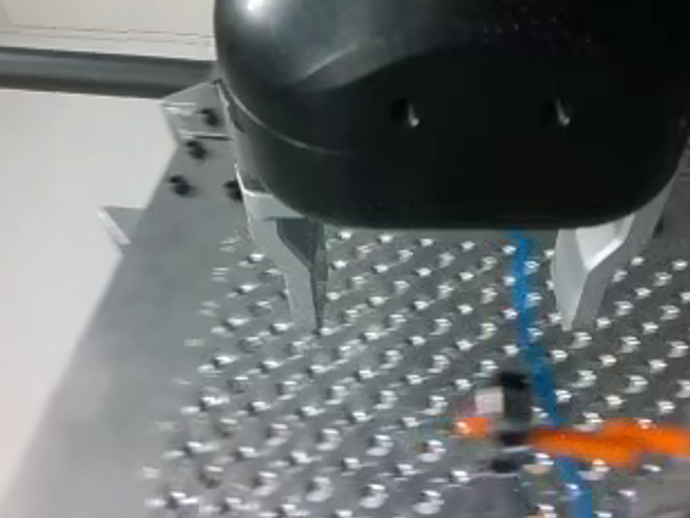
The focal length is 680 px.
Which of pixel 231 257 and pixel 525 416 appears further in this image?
pixel 231 257

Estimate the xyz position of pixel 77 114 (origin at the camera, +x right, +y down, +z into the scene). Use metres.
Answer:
(-0.564, -0.304, 1.495)

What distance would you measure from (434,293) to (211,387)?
105 millimetres

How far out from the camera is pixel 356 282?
31.4 cm

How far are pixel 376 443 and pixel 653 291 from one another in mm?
147

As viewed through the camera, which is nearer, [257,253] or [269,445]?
[269,445]

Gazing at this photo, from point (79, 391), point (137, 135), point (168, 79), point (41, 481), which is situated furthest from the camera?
point (137, 135)

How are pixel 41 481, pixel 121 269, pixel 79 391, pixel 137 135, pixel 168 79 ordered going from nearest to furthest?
pixel 41 481, pixel 79 391, pixel 121 269, pixel 168 79, pixel 137 135

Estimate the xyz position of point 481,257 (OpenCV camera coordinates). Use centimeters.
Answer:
(6.5, -0.1, 32.0)

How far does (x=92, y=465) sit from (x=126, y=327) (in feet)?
0.21

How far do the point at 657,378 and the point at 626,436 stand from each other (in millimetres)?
33

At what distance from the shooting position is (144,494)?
0.820ft

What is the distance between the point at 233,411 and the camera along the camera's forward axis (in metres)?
0.27

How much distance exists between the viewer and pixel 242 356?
0.949 feet

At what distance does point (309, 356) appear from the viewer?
0.942 ft

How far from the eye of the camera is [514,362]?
0.28m

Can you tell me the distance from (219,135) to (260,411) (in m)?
0.18

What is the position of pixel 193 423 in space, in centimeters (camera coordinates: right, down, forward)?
(-5.9, 6.4, 26.9)

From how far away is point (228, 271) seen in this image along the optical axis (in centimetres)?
32.2

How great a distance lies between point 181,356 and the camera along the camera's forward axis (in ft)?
0.95

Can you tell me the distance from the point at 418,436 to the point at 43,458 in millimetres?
141

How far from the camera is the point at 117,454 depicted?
0.26 metres
